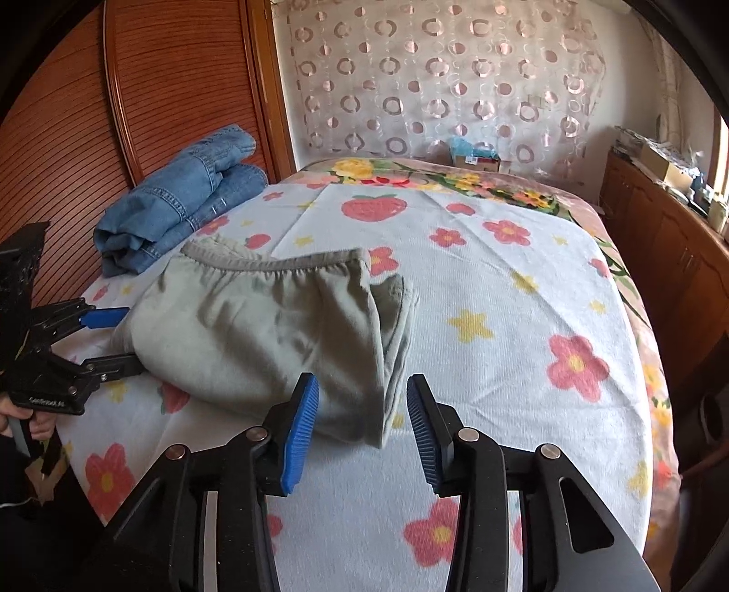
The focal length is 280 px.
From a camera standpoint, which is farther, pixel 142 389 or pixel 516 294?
pixel 516 294

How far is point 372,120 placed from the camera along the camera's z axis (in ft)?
5.43

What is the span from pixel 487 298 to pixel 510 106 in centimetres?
184.1

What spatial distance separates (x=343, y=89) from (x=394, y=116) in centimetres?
42.6

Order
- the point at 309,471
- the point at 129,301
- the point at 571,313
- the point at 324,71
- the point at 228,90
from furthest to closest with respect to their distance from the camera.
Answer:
the point at 324,71 → the point at 228,90 → the point at 129,301 → the point at 571,313 → the point at 309,471

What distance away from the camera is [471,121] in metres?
1.43

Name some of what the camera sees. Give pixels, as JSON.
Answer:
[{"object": "wooden wardrobe", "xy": [91, 114]}]

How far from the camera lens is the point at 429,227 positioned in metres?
0.27

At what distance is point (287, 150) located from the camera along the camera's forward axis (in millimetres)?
1921

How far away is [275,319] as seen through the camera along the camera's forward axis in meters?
0.17

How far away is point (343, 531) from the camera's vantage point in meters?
0.10

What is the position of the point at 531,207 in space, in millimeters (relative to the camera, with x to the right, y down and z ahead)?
(640, -397, 895)

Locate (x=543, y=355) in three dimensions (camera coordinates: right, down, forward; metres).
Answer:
(0.115, 0.028, 0.154)

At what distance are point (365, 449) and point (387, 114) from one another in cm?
202.8

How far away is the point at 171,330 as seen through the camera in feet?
0.53

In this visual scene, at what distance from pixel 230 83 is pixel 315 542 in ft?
4.37

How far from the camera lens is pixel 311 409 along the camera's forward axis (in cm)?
10.5

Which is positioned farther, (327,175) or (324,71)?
(324,71)
